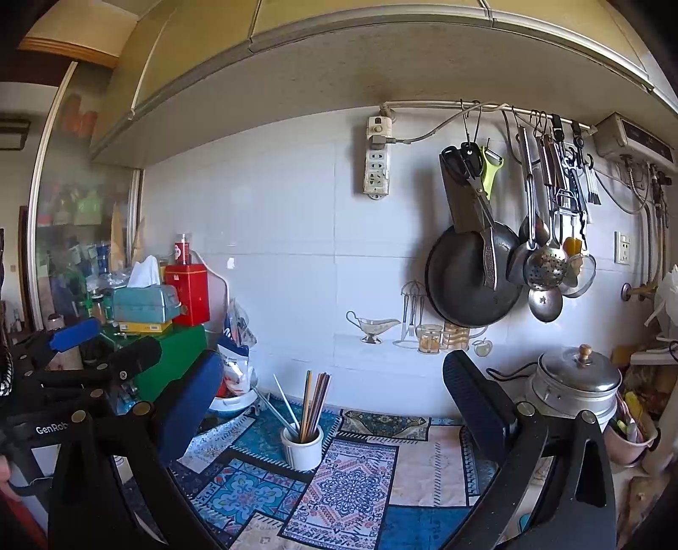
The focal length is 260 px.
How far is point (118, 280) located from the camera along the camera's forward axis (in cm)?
66.3

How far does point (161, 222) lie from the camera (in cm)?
84.5

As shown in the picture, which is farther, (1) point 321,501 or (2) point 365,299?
(2) point 365,299

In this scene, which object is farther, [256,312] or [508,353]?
[256,312]

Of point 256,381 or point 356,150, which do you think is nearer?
point 356,150

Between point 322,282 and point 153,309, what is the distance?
1.593 ft

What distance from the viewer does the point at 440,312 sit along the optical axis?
1.773 ft

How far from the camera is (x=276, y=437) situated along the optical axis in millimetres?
588

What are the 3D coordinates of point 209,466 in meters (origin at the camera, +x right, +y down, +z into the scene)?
(-0.285, 0.435, 0.445)

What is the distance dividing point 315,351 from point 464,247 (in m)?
0.457

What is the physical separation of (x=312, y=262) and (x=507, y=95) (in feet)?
2.076

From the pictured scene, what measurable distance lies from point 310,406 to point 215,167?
2.479 feet

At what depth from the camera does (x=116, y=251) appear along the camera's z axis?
70.1cm

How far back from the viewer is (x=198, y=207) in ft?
2.526

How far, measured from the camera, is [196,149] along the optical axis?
2.477 feet

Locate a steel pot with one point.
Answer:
(576, 385)

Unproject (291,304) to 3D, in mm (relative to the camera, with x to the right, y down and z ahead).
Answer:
(-108, 67, 693)

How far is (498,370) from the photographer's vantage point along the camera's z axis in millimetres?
533
